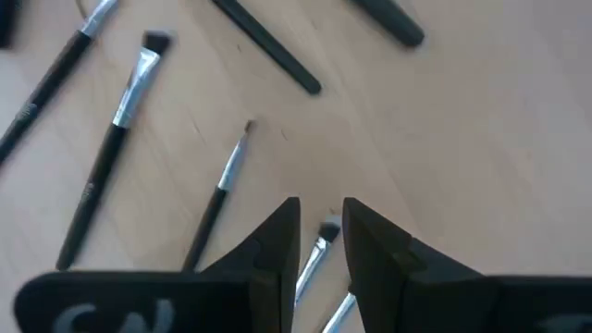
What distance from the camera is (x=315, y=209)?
0.497 feet

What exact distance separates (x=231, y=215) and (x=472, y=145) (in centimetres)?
12.5

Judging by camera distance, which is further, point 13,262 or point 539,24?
point 13,262

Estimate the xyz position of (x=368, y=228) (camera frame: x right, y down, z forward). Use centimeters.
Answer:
(1.9, 1.6, 8.0)

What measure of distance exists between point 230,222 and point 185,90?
0.235ft

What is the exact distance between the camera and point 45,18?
0.156 metres

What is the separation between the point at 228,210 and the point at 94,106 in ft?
0.294

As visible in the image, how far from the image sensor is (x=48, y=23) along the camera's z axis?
156 millimetres

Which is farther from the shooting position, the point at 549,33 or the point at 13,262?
the point at 13,262

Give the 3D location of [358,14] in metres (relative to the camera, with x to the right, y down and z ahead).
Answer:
(0.031, -0.075, 0.146)

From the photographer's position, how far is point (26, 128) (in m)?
0.160

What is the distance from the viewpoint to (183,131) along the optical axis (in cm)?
15.4

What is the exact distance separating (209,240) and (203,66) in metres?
0.089

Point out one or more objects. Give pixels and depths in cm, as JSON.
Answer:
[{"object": "small silver-ferruled brush", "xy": [323, 235], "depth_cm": 15.1}]

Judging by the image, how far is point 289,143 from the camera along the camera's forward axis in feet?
0.495

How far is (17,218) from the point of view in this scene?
0.162 meters

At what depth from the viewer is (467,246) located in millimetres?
148
